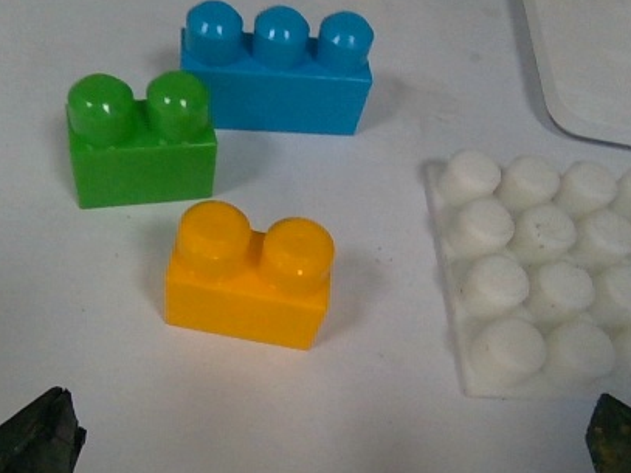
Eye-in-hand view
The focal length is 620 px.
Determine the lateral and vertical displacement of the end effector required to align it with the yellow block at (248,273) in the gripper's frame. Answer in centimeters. Left: 1.7 centimeters, then down: 4.3 centimeters.
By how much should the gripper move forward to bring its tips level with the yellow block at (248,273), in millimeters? 130 millimeters.
